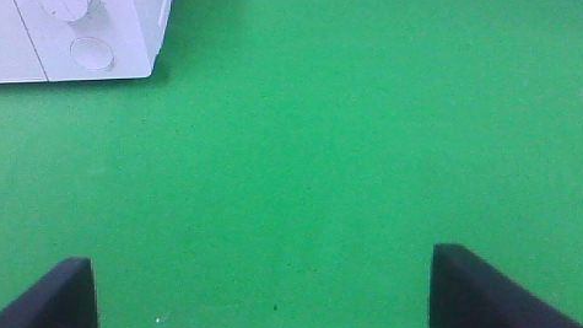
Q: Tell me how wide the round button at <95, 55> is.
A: 0.035 m
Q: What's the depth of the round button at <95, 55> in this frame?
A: 0.514 m
